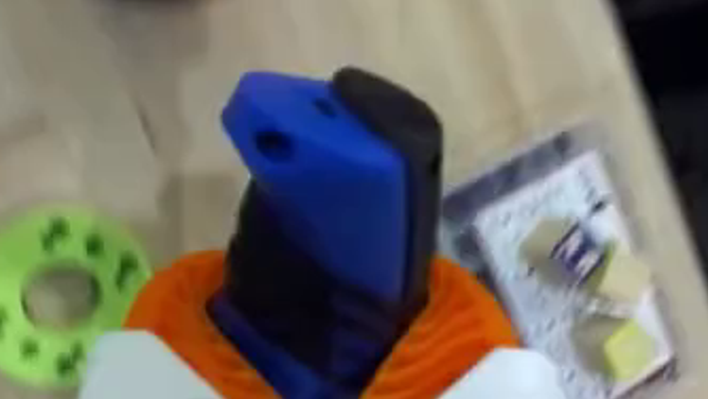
Question: What's the camera's distance to the screwdriver near 323,247? Roughly is fine. Say it as you would aloud.
Answer: Sixteen centimetres

Question: Guess how far pixel 87,194 is from the lens. Roughly is fine. Say it as you would aloud.
Answer: Thirty-nine centimetres

Question: Estimate the camera's range to pixel 511,283. Roughly is fine. Say it as you would aloud.
Answer: Forty-five centimetres

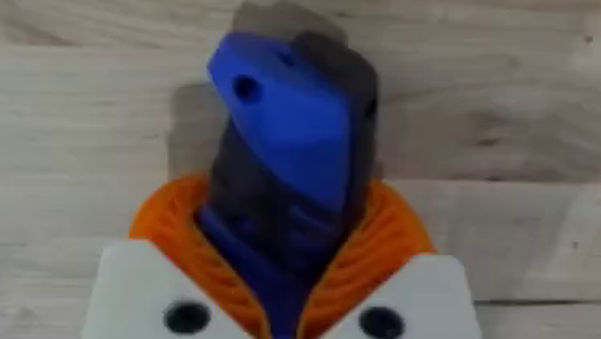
Question: What's the camera's distance to the screwdriver near 287,123? Roughly is fine. Say it as you would aloud.
Answer: Fifteen centimetres

Question: Guess how far pixel 215,136 is from the lens. Roughly is fine. Say it as you would aloud.
Answer: Nineteen centimetres

Question: Estimate the camera's range to pixel 432,10. Roughly is fine. Say it as you would aloud.
Answer: Seventeen centimetres

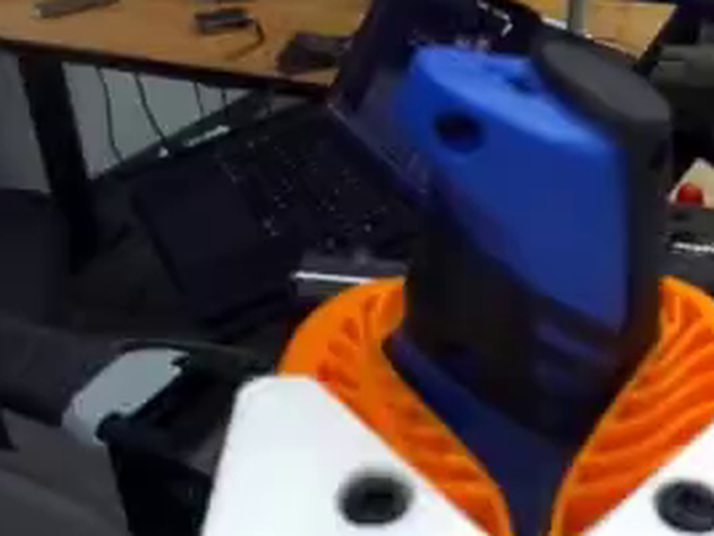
Question: What's the camera's distance to pixel 25,310? Roughly is fine. Say it as you would aloud.
Answer: One hundred sixty-two centimetres

Question: Guess how far pixel 22,44 is from the lens. Roughly is fine. Say it as you would aloud.
Answer: One hundred eighty-one centimetres

Question: Estimate the camera's range to pixel 150,329. Roughly is fine. Say it as you would aloud.
Answer: Two hundred forty-two centimetres

